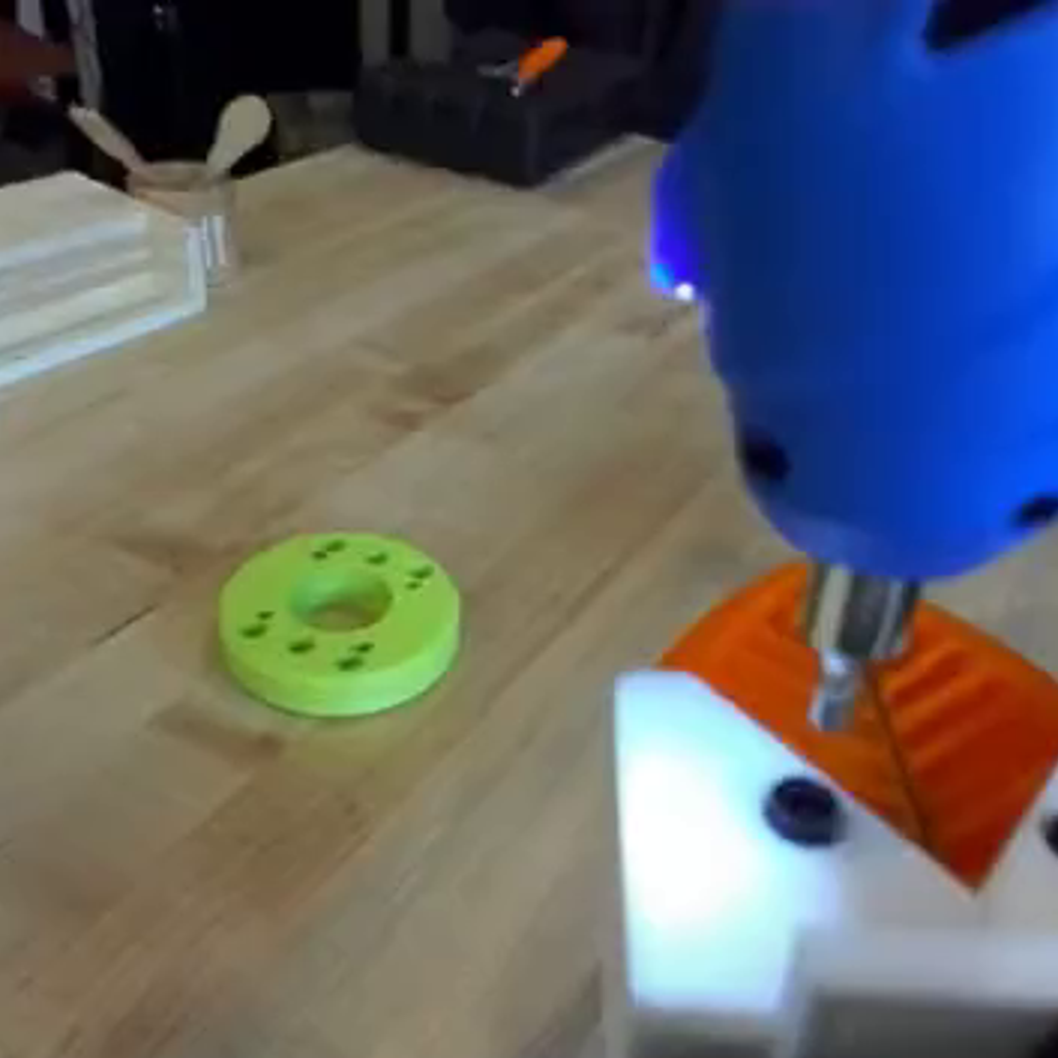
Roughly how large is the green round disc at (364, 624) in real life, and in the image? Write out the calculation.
Actual size: about 8.6 cm
Endpoints: (220, 624), (460, 624)
Apparent size = 460 - 220 = 240 px
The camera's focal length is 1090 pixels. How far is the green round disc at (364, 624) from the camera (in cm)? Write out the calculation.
Depth = focal length * actual size / apparent size = 1090 * 8.6 / 240 = 39.1 cm
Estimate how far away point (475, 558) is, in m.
0.469
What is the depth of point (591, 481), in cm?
52.8
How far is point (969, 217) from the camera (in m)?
0.074
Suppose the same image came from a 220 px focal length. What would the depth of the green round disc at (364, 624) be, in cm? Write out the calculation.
Depth = focal length * actual size / apparent size = 220 * 8.6 / 240 = 7.9 cm
